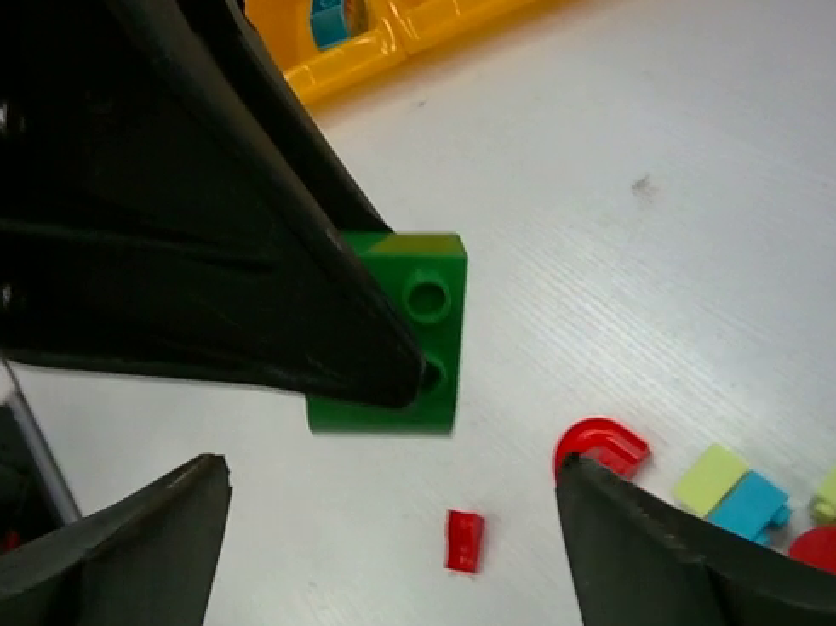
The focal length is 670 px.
I need to line up with the dark green brick. How far sideways? In inches, please.
0.2 inches right

How far to go forward till I'm level with the dark green brick? In inches, please.
0.6 inches

